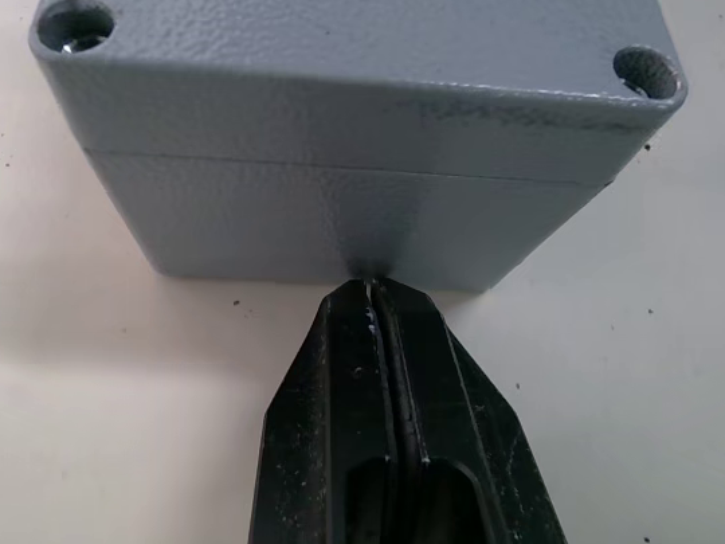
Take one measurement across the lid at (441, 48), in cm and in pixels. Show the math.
Physical span ≈ 7.0 cm
Opposite edges: (37, 24), (675, 63)
Span in the image = √((675 − 37)² + (63 − 24)²) = 639 px
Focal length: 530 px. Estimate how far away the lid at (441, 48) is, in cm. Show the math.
Depth = focal length × physical span ÷ span in the image = 530 × 7.0 ÷ 639 = 5.8 cm
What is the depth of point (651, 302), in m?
0.113
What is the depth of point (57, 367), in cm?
9.9
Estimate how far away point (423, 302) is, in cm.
8.4
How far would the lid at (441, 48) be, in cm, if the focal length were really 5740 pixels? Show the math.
Depth = focal length × physical span ÷ span in the image = 5740 × 7.0 ÷ 639 = 62.9 cm
